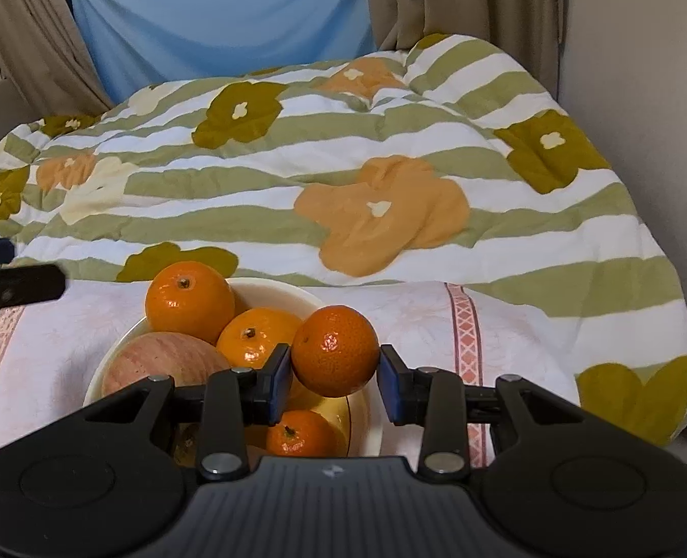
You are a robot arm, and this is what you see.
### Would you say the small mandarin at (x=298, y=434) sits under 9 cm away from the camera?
No.

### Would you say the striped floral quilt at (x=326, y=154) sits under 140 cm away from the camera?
Yes.

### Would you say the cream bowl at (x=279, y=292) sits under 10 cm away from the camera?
No.

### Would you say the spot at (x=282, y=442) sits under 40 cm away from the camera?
Yes.

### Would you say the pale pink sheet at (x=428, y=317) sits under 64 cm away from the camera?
Yes.

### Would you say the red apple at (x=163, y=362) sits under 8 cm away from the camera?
No.

